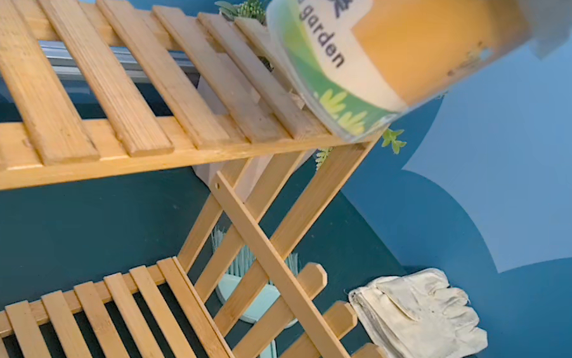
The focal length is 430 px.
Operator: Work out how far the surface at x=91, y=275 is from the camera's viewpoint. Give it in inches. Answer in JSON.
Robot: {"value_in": 15.6}
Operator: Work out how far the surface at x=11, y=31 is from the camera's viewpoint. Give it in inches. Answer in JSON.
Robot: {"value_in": 5.9}
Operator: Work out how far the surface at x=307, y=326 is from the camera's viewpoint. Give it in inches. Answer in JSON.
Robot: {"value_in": 13.0}
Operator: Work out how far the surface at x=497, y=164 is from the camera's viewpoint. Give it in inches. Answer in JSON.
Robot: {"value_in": 26.3}
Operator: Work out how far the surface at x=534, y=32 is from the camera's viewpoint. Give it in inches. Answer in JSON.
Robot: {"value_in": 5.0}
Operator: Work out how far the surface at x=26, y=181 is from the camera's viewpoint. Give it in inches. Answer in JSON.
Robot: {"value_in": 4.9}
